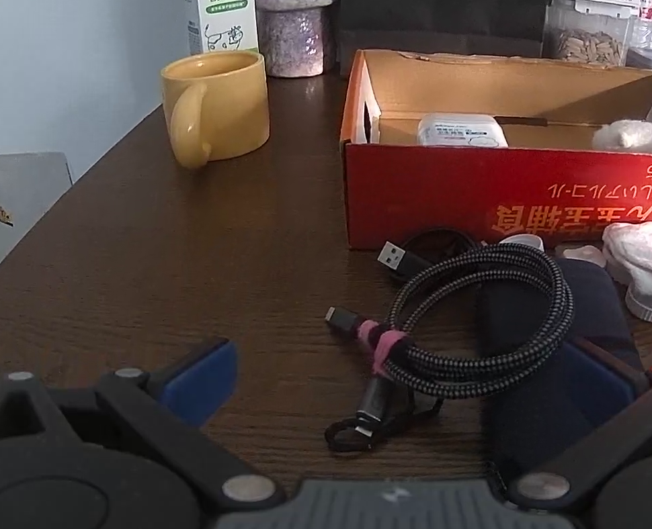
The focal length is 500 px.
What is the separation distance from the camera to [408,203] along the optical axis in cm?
27.8

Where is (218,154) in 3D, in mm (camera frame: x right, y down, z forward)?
(-94, -93, 419)

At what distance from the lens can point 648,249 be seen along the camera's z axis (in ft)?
0.787

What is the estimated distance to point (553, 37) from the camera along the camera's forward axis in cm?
53.3

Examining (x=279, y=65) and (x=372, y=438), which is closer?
(x=372, y=438)

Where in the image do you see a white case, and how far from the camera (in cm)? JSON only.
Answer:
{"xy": [462, 130], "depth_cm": 33.6}

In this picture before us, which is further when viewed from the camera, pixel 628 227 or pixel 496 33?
pixel 496 33

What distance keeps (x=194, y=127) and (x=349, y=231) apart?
152 millimetres

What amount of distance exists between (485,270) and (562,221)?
0.078 meters

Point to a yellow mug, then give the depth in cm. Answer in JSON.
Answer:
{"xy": [216, 117], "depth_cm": 39.5}

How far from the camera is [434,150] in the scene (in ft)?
0.836

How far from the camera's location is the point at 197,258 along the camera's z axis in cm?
31.1

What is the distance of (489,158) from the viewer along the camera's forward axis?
255mm

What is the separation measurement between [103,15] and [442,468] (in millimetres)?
818

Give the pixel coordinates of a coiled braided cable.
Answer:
(468, 315)

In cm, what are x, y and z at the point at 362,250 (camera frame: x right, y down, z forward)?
(2.2, -0.8, 30.5)

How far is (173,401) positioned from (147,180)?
337mm

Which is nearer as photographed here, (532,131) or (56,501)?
(56,501)

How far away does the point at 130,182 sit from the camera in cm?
40.1

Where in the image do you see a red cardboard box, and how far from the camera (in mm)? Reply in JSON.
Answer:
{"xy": [562, 201], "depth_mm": 267}

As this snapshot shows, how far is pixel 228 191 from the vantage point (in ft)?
1.242
